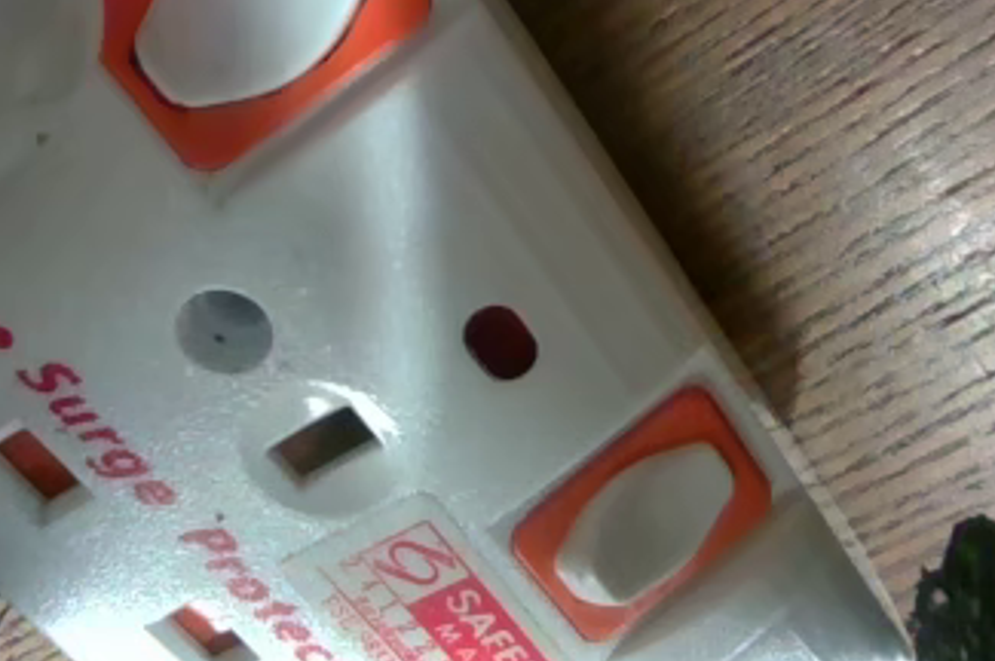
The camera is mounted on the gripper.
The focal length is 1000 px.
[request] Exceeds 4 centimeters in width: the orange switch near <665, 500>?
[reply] no
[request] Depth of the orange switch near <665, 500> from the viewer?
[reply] Its depth is about 86 millimeters.
